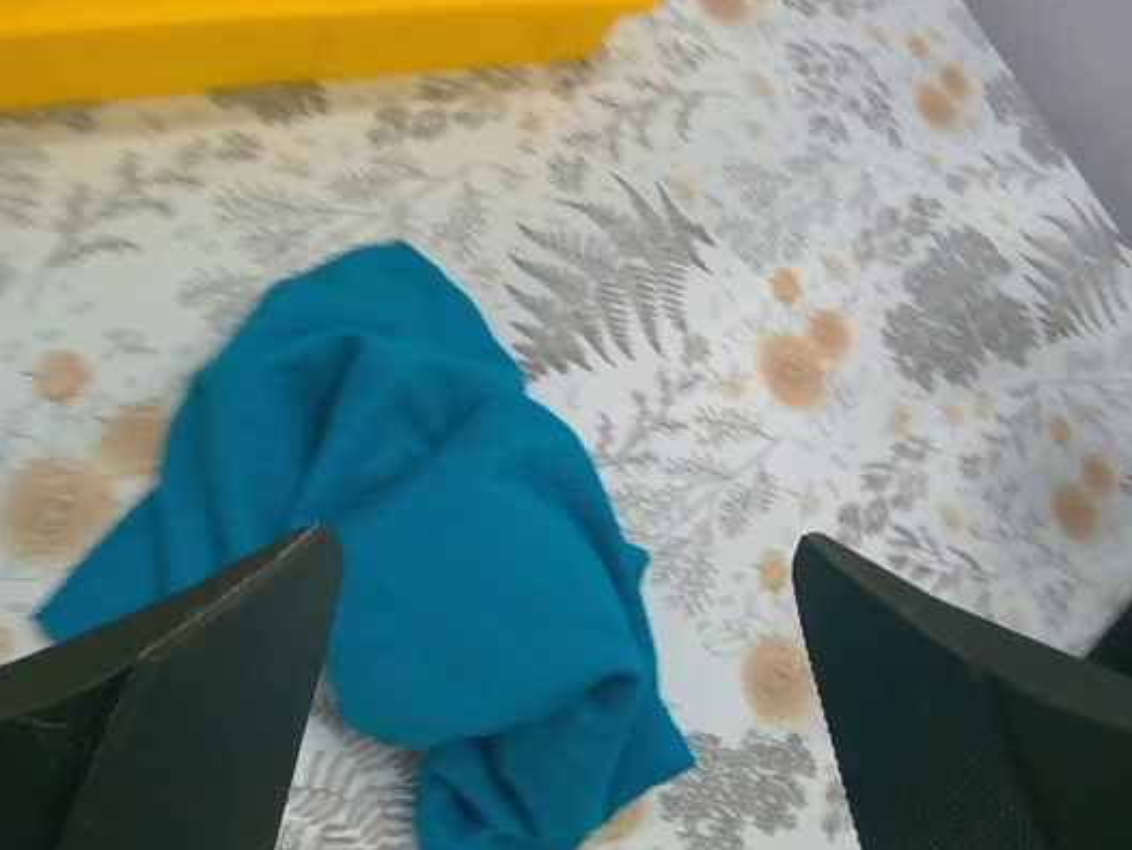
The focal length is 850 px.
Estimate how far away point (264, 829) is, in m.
0.12
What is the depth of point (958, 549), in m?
0.49
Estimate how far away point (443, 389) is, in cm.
33.4
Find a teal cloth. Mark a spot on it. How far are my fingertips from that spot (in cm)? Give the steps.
Where the fingertips would meet: at (559, 550), depth ≈ 14.9 cm
Teal cloth: at (365, 408), depth ≈ 31.3 cm
Ahead = object depth - fingertip depth = 31.3 - 14.9 = 16.4 cm
Right of the fingertips ≈ -7.3 cm
Down from the fingertips ≈ -3.2 cm
Distance = sqrt(ahead^2 + right^2 + down^2) = sqrt(16.4^2 + (-7.3)^2 + (-3.2)^2) = 18.2 cm
